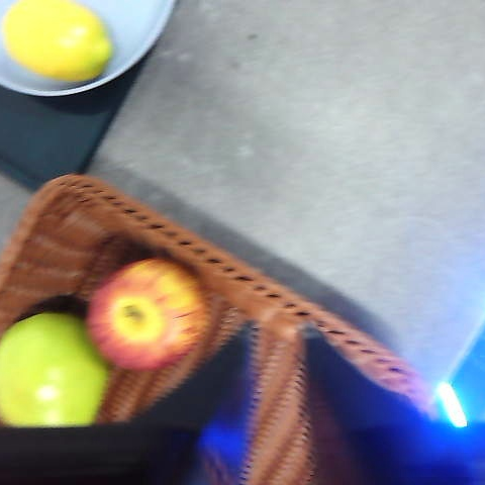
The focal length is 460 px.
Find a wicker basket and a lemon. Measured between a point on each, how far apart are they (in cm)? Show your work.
Wicker basket: at (80, 229), depth ≈ 34.4 cm
Lemon: at (55, 37), depth ≈ 31.9 cm
Gap in the image plane ≈ 13.2 cm
Depth gap = 34.4 - 31.9 = 2.5 cm
Distance = √(gap in the image plane² + depth gap²) = √(13.2² + 2.5²) = 13.4 cm
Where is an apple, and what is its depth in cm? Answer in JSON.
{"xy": [45, 371], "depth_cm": 29.6}
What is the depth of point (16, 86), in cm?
34.9
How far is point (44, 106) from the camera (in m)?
0.376
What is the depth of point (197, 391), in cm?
8.9
